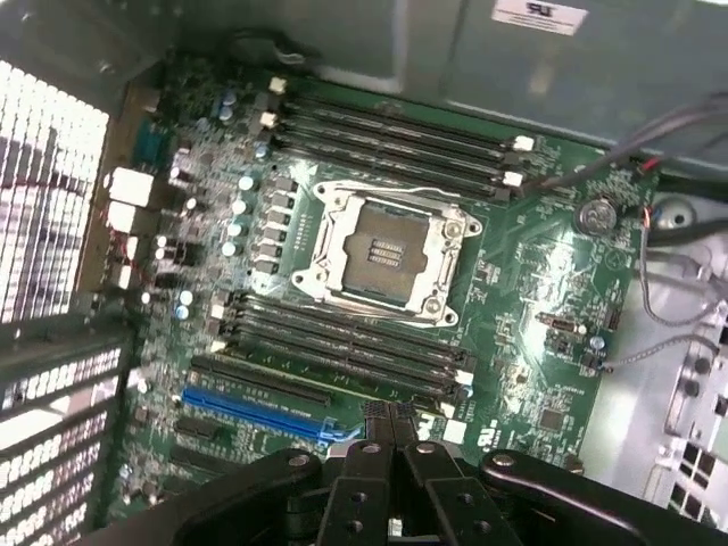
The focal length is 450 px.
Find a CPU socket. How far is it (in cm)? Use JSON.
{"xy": [388, 241], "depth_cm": 27.0}
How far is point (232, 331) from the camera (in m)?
0.275
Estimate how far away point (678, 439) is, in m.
0.270
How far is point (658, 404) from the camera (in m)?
0.272
